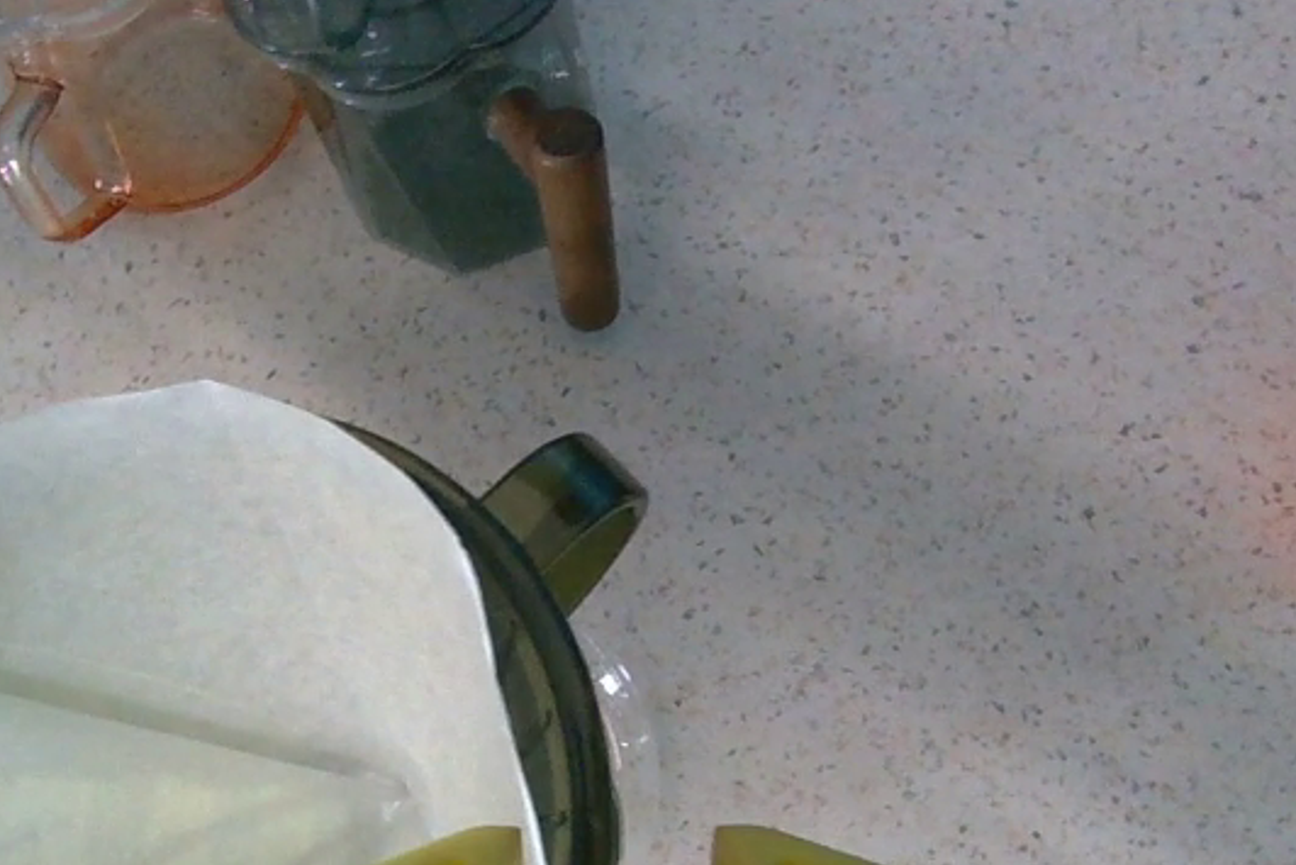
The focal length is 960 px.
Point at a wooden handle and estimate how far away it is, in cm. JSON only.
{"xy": [559, 144], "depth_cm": 23.9}
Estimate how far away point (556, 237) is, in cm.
26.8
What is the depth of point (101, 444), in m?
0.12
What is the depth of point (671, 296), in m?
0.33
